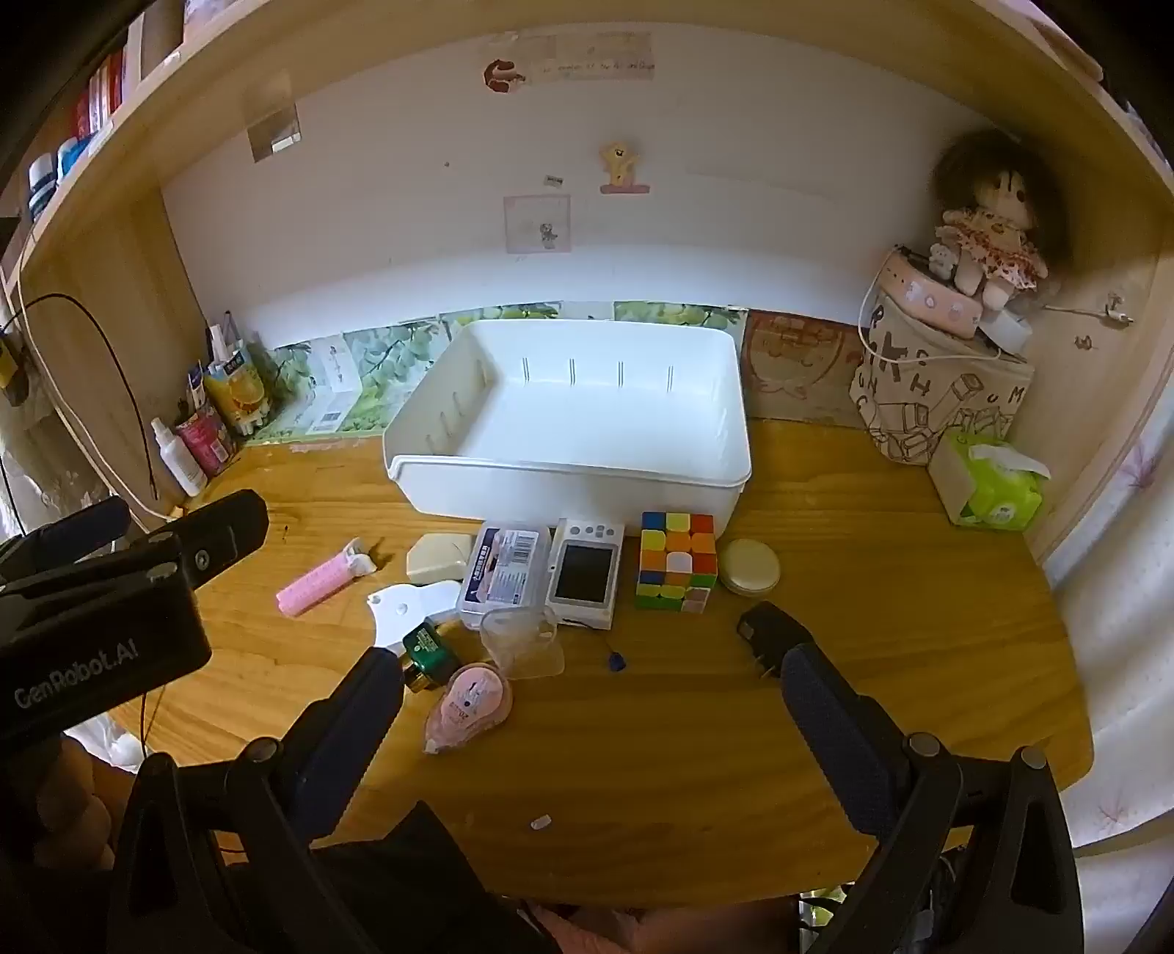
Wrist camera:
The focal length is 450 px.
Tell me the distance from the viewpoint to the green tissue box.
The camera is 343 millimeters from the green tissue box.
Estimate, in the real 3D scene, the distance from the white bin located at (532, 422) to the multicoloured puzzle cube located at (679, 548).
Roughly 256 millimeters.
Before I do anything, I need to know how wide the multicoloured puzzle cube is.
My estimate is 55 millimeters.
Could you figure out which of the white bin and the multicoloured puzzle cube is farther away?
Looks like the white bin.
